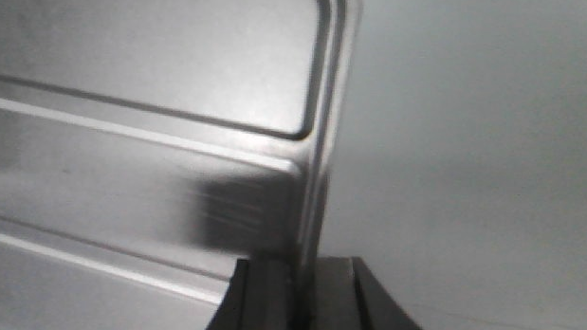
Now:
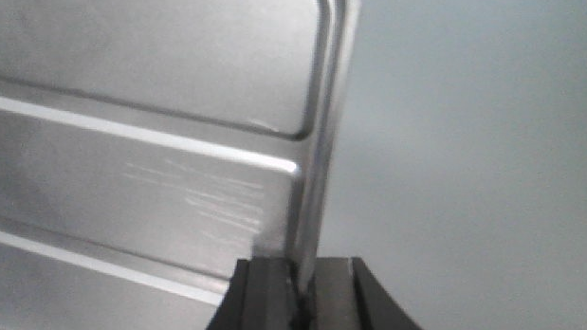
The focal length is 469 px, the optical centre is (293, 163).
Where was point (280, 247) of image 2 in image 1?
[279, 248]
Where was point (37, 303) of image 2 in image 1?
[35, 304]
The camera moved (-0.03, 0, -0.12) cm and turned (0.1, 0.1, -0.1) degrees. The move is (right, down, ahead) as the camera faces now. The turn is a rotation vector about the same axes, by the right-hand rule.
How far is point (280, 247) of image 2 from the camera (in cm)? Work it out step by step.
Match in image 1: (279, 248)
Lens distortion: small
Corrected for the turn = (279, 248) rotated by (-0.1, -0.1, 0.1) degrees = (278, 249)
Disparity in x = 278 - 280 = -2 px, too small to triangulate
Depth ≈ 11.8 cm
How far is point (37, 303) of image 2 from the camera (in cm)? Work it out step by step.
Match in image 1: (35, 304)
Lens distortion: small
Corrected for the turn = (35, 304) rotated by (-0.1, -0.1, 0.1) degrees = (34, 305)
Disparity in x = 34 - 37 = -3 px, too small to triangulate
Depth ≈ 15.0 cm
